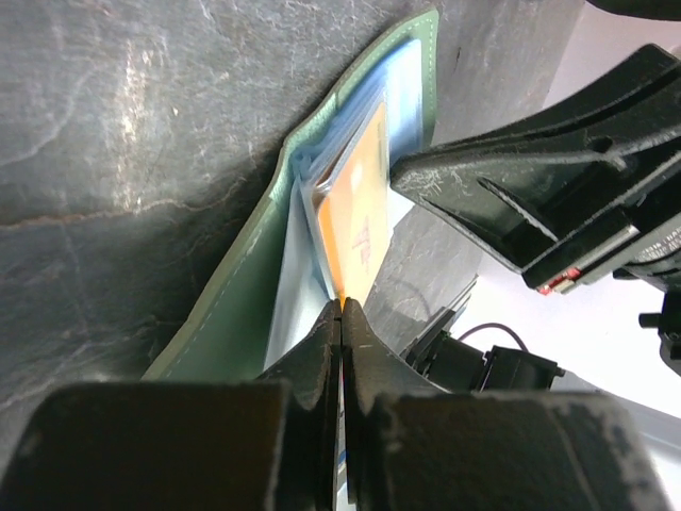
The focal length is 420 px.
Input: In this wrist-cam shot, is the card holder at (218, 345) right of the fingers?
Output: no
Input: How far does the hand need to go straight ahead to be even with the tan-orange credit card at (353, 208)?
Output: Close to 1.1 in.
